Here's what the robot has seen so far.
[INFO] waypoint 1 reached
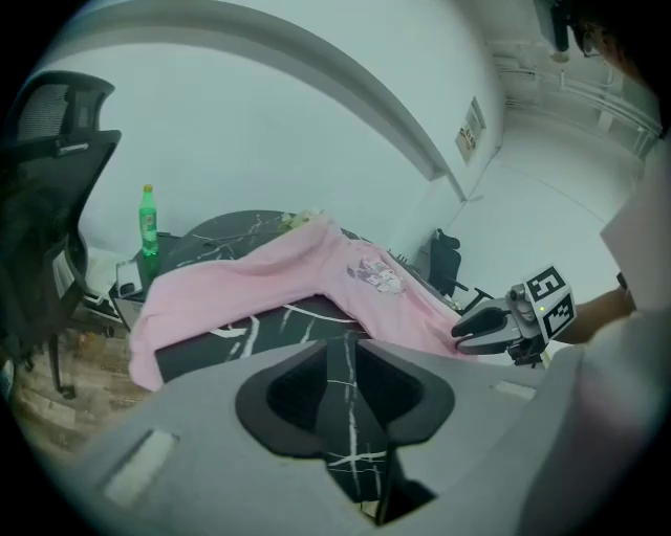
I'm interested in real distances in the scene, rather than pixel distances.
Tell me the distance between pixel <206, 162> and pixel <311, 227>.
Around 70.3 centimetres

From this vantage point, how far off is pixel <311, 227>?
Around 28.2 centimetres

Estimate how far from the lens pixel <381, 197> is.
Around 111.7 centimetres

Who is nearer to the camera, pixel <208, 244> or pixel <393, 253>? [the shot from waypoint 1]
Pixel <208, 244>

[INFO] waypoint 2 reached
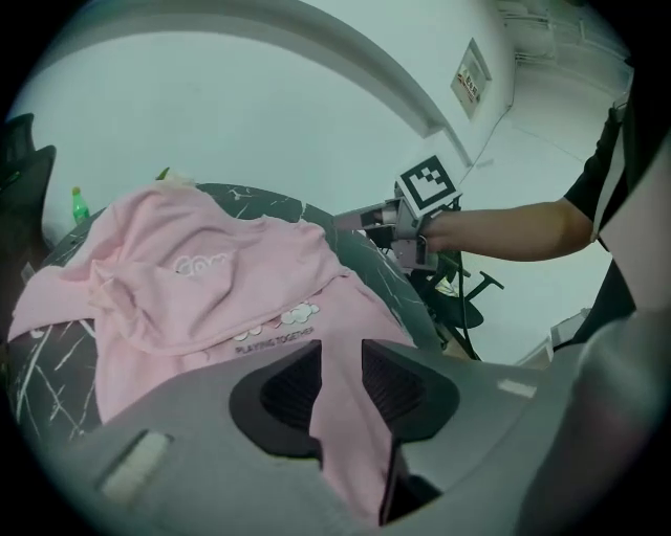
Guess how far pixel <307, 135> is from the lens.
Around 64.1 centimetres

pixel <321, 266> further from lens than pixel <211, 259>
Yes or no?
Yes

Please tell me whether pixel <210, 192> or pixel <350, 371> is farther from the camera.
Pixel <210, 192>

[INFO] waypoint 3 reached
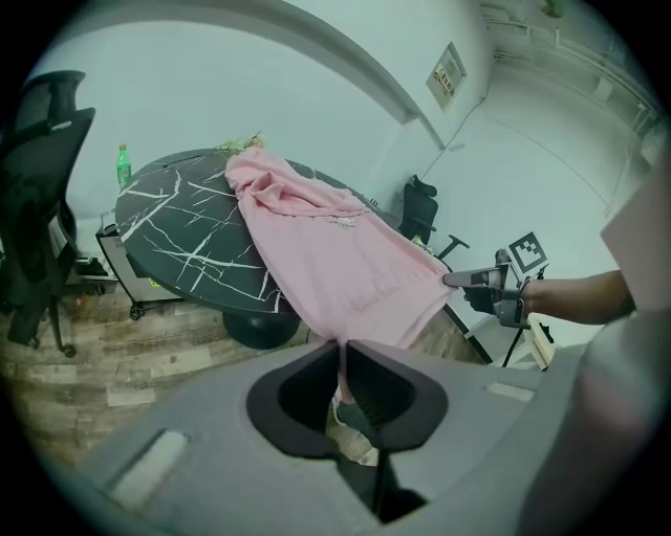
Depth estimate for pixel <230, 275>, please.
Around 15.1 centimetres

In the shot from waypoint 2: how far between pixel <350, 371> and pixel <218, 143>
Around 88.5 centimetres

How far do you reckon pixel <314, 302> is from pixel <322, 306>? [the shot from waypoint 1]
Around 1.5 centimetres

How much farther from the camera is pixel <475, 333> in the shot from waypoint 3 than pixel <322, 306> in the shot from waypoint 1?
113.8 centimetres

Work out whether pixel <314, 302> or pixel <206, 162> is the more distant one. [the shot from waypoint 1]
Pixel <206, 162>

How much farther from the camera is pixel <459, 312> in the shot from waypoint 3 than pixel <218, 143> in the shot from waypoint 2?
107.4 centimetres

